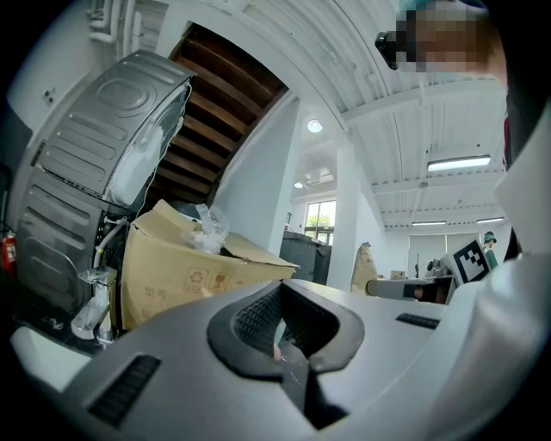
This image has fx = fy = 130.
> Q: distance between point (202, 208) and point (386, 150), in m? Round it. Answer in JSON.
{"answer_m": 2.64}
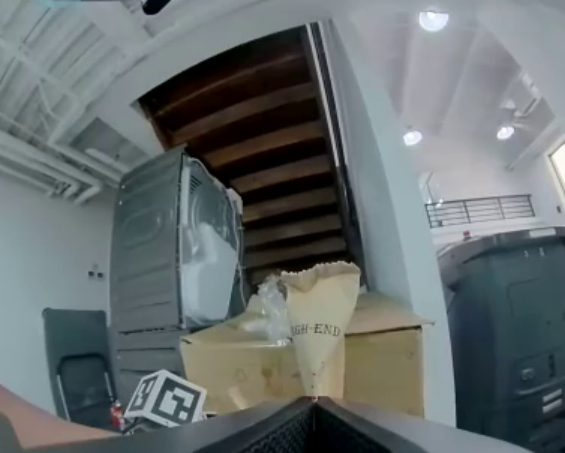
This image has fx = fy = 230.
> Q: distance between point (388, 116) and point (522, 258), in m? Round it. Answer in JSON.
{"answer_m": 0.68}
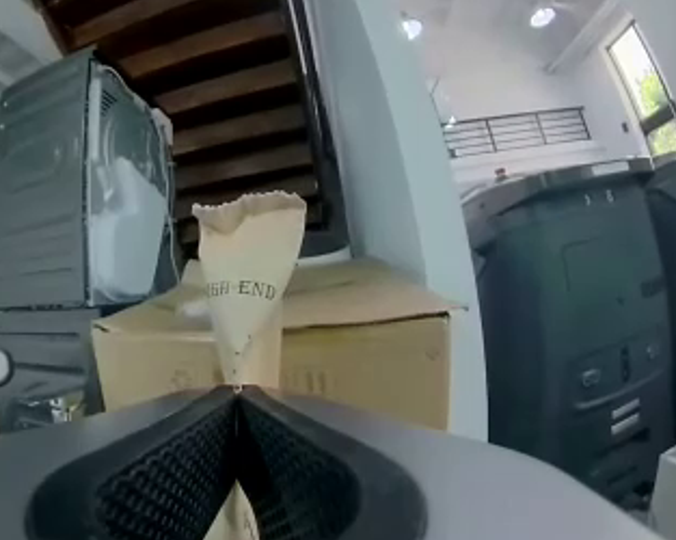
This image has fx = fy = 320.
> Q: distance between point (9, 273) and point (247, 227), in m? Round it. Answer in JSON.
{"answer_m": 1.08}
